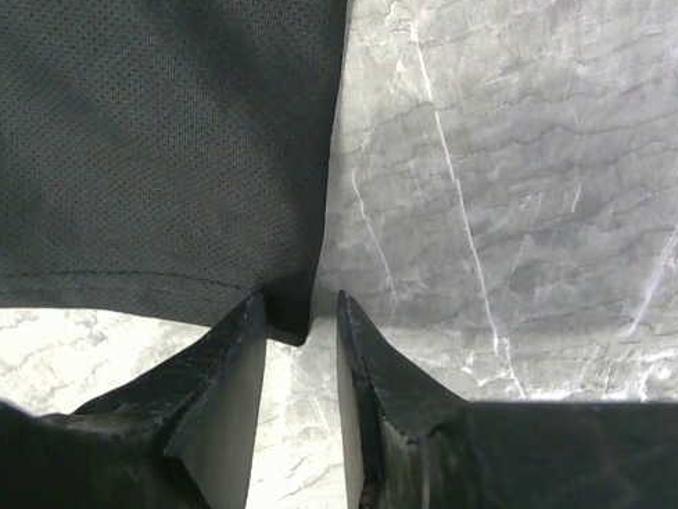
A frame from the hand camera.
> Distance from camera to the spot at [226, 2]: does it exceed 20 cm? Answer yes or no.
no
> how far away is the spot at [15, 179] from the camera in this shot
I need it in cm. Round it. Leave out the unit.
14
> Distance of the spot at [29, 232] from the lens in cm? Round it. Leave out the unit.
15
